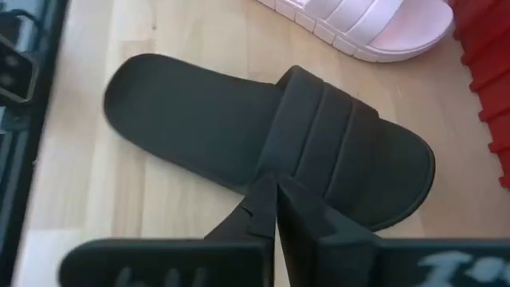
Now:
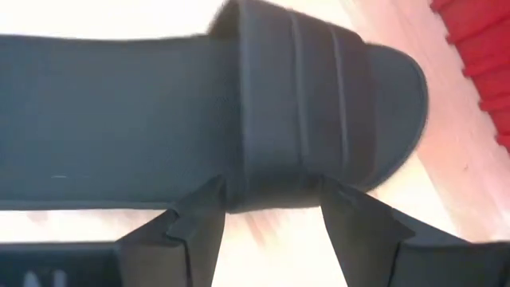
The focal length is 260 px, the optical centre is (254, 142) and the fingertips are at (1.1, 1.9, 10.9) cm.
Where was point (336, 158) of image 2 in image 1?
[323, 185]
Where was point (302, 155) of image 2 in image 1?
[297, 171]
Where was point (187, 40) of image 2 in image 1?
[259, 84]
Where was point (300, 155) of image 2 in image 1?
[295, 171]
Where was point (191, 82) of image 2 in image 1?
[253, 110]
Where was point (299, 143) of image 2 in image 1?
[297, 163]
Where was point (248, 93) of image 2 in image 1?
[276, 121]
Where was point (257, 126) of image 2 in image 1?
[275, 141]
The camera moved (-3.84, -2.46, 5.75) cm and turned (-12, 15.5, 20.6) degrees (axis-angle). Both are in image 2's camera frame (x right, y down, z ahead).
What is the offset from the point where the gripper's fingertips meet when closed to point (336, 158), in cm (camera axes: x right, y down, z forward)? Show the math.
In image 1: (323, 185)
Lens distortion: small
With the camera's turn undone = (323, 185) rotated by (12, -15.5, -20.6) degrees = (253, 117)
Parallax in x = 253 - 336 = -83 px
Pixels from centre = 253 - 254 = -1 px
Depth = (focal length * move right - pixels from centre * move ahead) / parallax = (260 * (-3.84) - (-1) * 5.75) / (-83) = (-998.4 - (-5.75)) / (-83) = -992.65 / (-83) = 12.0 cm
Right of the camera = (x - centre x) * depth / focal length = (336 - 254) * 12.0 / 260 = 3.8 cm
Down from the camera = (y - centre y) * depth / focal length = (158 - 142) * 12.0 / 260 = 0.7 cm
Offset = (right, down, depth) - fingertips = (3.8, 0.7, 12.0) - (1.1, 1.9, 10.9) = (2.7, -1.2, 1.1) cm
Would closing now pinch that exact spot? maybe
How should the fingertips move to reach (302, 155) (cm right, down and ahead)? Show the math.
In image 1: (297, 171)
Lens distortion: small
With the camera's turn undone = (297, 171) rotated by (12, -15.5, -20.6) degrees = (225, 113)
Parallax in x = 225 - 302 = -77 px
Pixels from centre = 225 - 254 = -29 px
Depth = (focal length * move right - pixels from centre * move ahead) / parallax = (260 * (-3.84) - (-29) * 5.75) / (-77) = (-998.4 - (-166.75)) / (-77) = -831.65 / (-77) = 10.8 cm
Right of the camera = (x - centre x) * depth / focal length = (302 - 254) * 10.8 / 260 = 2.0 cm
Down from the camera = (y - centre y) * depth / focal length = (155 - 142) * 10.8 / 260 = 0.5 cm
Offset = (right, down, depth) - fingertips = (2.0, 0.5, 10.8) - (1.1, 1.9, 10.9) = (0.9, -1.4, -0.1) cm
Would closing now pinch that exact spot? maybe
